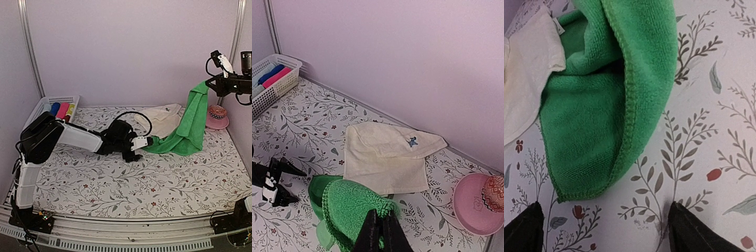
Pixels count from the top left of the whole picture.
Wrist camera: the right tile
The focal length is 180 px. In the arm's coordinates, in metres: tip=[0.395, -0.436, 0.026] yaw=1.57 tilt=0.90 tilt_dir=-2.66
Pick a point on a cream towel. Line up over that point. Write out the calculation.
Cream towel: at (512, 89)
Going straight down, the gripper lands at: (622, 208)
Gap right in the picture ≈ -0.166 m
Gap up in the picture ≈ 0.139 m
Picture right, in the arm's axes = (cos(yaw), sin(yaw)) = (cos(1.57), sin(1.57)) = (0.001, 1.000)
Picture up, in the arm's axes = (-sin(yaw), cos(yaw)) = (-1.000, 0.001)
Move = gap right · picture right + gap up · picture up = -0.166 · (0.001, 1.000) + 0.139 · (-1.000, 0.001) = (-0.139, -0.166) m
New position = tip + move = (0.395, -0.436) + (-0.139, -0.166) = (0.256, -0.602) m
Distance to move = √((-0.139)² + (-0.166)²) = 0.217 m
Already lined up (within 0.02 m)? 0.217 ≥ 0.02, so no
